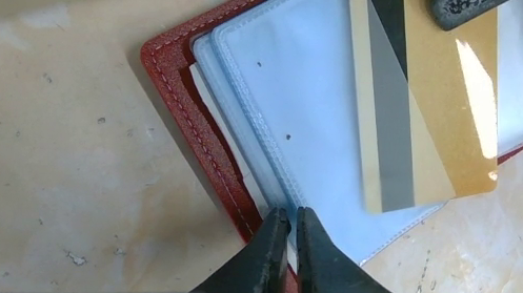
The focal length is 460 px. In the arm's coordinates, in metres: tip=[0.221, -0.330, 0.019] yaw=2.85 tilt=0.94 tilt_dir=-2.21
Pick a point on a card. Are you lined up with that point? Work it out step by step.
Card: pixel (423, 65)
Going straight down, the gripper lands at: (279, 215)
Gap right in the picture ≈ 0.044 m
Gap up in the picture ≈ 0.052 m
Picture right, in the arm's axes = (cos(yaw), sin(yaw)) = (cos(2.85), sin(2.85)) = (-0.958, 0.287)
Picture up, in the arm's axes = (-sin(yaw), cos(yaw)) = (-0.287, -0.958)
Move = gap right × picture right + gap up × picture up = 0.044 × (-0.958, 0.287) + 0.052 × (-0.287, -0.958) = (-0.057, -0.037) m
New position = tip + move = (0.221, -0.330) + (-0.057, -0.037) = (0.164, -0.367) m
Length of the move = √((-0.057)² + (-0.037)²) = 0.068 m
Lined up (within 0.02 m)? 0.068 ≥ 0.02, so no
